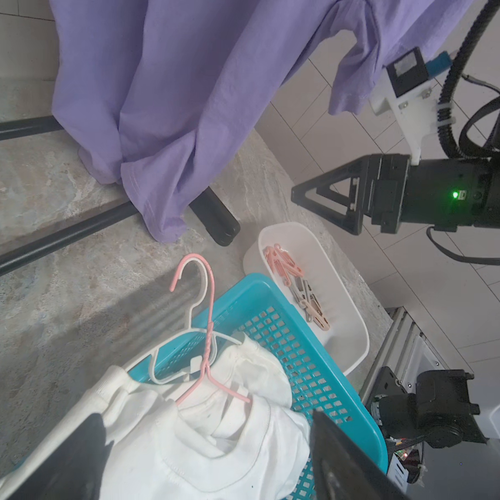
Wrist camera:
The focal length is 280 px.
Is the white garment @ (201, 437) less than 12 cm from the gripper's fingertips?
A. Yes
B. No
B
